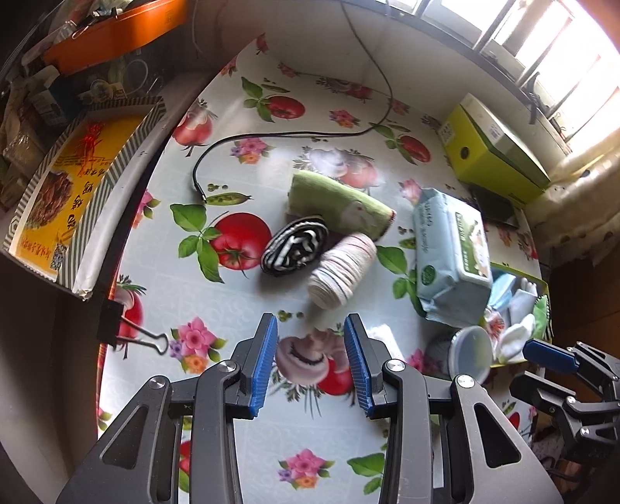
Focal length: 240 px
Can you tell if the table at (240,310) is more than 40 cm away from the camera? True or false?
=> False
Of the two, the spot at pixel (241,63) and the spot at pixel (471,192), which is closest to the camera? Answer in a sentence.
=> Pretty sure it's the spot at pixel (241,63).
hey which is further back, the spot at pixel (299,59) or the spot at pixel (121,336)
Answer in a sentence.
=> That's the spot at pixel (299,59).
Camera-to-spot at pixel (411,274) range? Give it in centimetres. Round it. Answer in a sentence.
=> The spot at pixel (411,274) sits about 28 cm away.
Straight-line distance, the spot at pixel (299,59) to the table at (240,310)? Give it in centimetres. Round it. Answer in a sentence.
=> They're about 48 cm apart.
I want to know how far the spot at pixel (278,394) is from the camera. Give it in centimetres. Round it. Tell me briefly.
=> Looks like 21 cm.
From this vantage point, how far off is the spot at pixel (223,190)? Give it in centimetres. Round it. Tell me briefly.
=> 26 cm from the camera.
